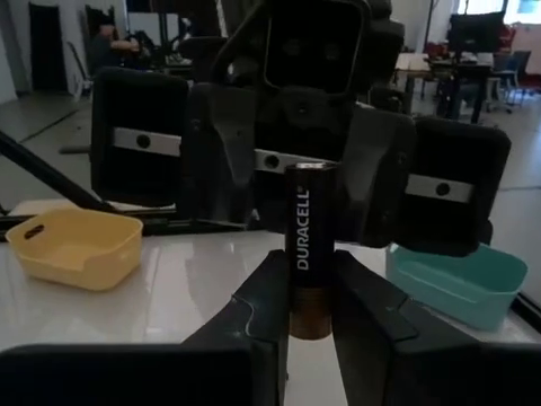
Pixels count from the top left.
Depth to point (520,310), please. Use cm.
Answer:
Roughly 43.6cm.
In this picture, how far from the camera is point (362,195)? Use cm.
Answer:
Maybe 14.3cm.
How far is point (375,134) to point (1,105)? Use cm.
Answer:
653.6cm or so.
